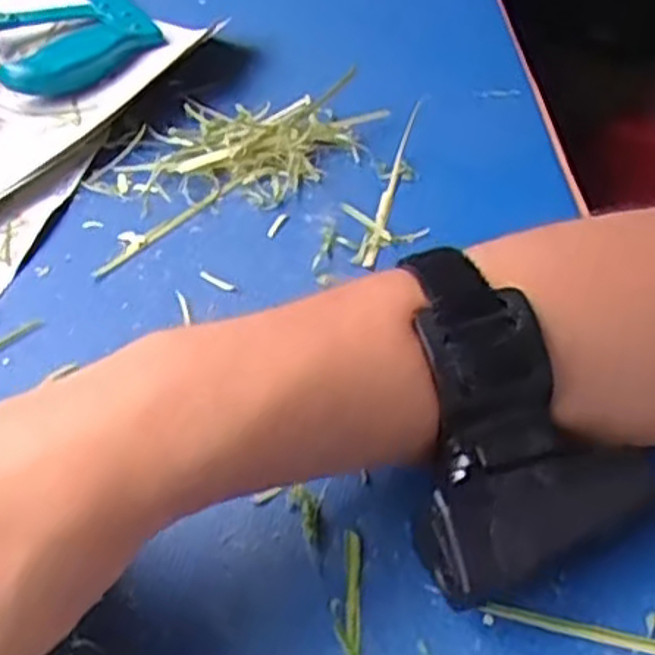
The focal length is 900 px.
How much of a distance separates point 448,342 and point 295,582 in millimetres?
96

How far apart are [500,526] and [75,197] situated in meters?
0.29

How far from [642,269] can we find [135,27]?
39.1 centimetres

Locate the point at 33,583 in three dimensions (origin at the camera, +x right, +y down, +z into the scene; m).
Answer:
(-0.072, 0.062, 0.223)

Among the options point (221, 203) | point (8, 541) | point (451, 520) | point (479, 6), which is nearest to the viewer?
point (8, 541)

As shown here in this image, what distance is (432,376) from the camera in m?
0.27

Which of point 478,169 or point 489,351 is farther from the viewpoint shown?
point 478,169

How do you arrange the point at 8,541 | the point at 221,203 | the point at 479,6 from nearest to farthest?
the point at 8,541 < the point at 221,203 < the point at 479,6

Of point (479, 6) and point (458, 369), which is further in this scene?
point (479, 6)

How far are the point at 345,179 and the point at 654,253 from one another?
184 millimetres

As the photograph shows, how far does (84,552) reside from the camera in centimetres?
23.1

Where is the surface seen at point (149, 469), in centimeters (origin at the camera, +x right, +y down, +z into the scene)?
(-4.7, 3.7, 23.9)

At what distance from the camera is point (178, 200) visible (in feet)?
1.47

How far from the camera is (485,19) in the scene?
0.55 meters

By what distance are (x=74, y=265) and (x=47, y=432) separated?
0.20 metres

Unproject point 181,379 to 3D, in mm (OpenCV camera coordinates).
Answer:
(-41, 14, 252)

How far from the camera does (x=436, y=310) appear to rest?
277 mm

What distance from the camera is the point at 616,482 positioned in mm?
285

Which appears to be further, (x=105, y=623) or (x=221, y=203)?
(x=221, y=203)

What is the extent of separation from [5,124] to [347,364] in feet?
1.11

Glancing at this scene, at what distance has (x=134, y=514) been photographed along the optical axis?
239 mm

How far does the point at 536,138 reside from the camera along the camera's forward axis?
0.47m

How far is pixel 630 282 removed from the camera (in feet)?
0.99
